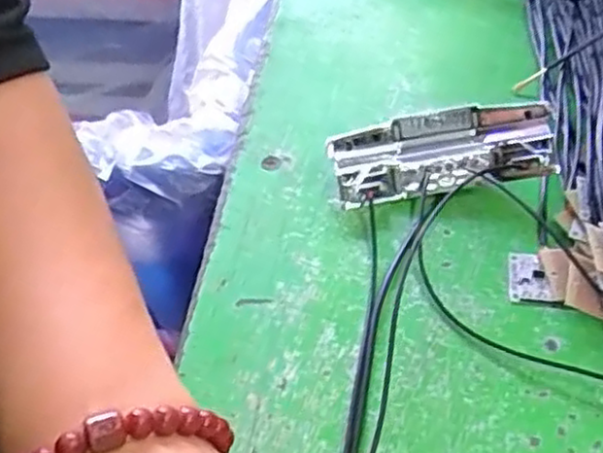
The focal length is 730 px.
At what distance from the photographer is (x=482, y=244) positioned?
307 mm

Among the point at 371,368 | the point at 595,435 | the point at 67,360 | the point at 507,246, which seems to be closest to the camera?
the point at 67,360

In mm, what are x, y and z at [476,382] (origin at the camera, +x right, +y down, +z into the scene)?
(65, 58, 265)

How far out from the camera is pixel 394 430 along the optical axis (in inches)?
10.04

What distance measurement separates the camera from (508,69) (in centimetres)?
37.5

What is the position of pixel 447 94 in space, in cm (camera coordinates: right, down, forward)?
(7.6, -6.9, 37.7)

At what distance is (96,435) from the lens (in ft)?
0.66

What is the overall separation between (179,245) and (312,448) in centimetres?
16.3

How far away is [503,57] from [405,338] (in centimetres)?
18.4

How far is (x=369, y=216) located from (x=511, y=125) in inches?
3.01

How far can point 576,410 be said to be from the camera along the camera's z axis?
0.25 metres

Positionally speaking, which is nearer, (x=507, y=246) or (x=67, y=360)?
(x=67, y=360)

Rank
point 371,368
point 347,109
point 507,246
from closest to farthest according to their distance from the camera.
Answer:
point 371,368, point 507,246, point 347,109

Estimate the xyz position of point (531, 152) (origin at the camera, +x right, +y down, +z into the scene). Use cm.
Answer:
(10.1, -3.3, 31.1)

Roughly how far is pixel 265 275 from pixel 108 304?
0.251 ft

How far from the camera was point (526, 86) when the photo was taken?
0.37 metres

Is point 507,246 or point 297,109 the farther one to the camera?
point 297,109

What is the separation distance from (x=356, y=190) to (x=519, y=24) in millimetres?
165

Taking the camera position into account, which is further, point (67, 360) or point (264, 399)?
point (264, 399)

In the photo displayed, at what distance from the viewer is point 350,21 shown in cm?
42.5

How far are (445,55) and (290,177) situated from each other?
0.400ft

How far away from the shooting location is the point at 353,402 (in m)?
0.27

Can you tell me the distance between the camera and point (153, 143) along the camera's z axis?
0.40m
